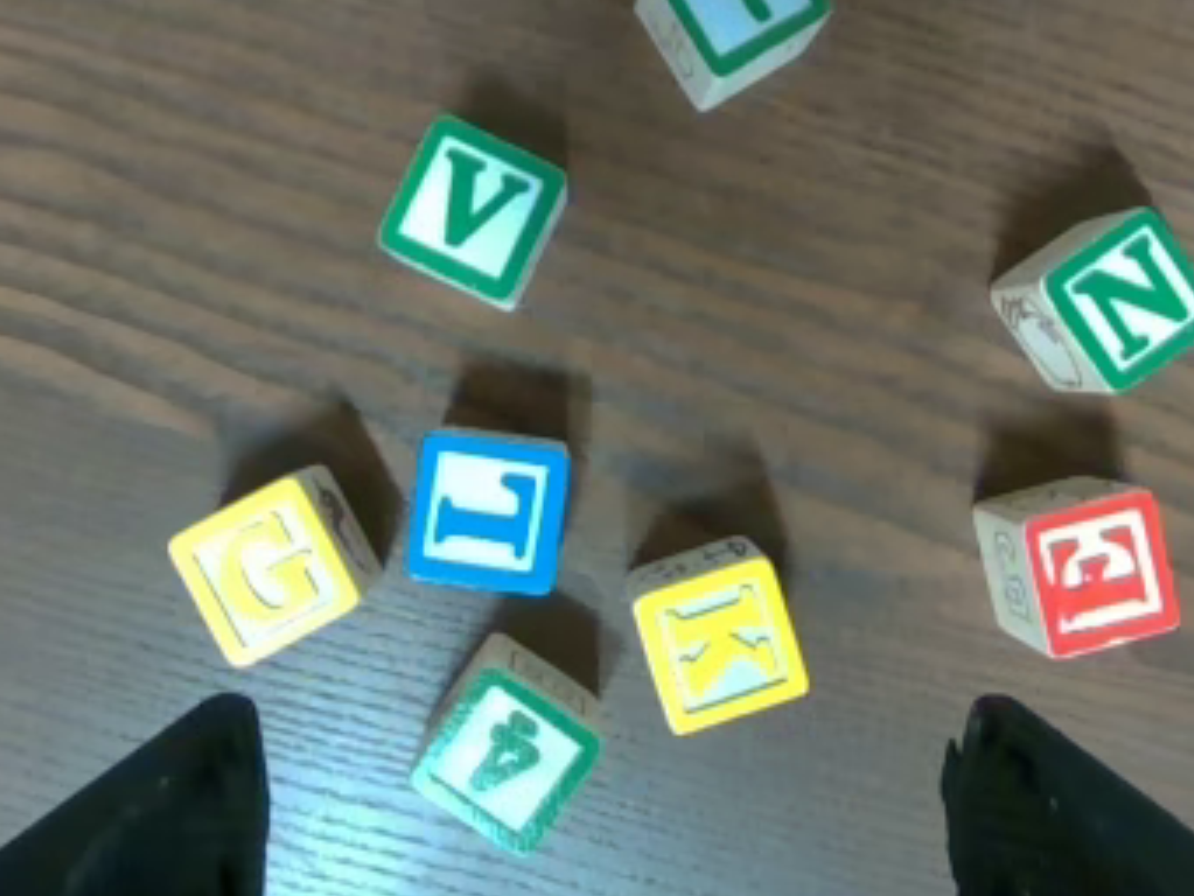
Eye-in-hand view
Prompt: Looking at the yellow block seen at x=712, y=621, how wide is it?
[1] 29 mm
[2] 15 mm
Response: 1

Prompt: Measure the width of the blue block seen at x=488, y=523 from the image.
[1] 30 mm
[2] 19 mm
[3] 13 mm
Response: 1

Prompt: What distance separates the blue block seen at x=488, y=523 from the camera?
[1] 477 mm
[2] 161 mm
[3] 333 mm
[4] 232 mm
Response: 4

